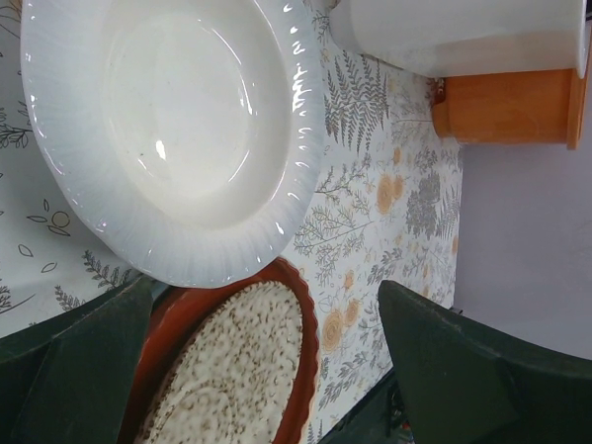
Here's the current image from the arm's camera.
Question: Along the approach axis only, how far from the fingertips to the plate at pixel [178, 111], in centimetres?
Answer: Along the gripper's pointing direction, the plate at pixel [178, 111] lies ahead of the fingertips by 9.9 cm.

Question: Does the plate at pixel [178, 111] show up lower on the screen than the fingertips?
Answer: No.

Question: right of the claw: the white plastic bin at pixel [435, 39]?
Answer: yes

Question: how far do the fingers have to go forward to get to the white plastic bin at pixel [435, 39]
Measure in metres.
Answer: The gripper's remaining advance to be level with the white plastic bin at pixel [435, 39] is 0.210 m.

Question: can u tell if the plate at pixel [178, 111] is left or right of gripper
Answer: Relative to the end effector, the plate at pixel [178, 111] falls on the left.

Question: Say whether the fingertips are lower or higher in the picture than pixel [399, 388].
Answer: The fingertips are higher in the picture.

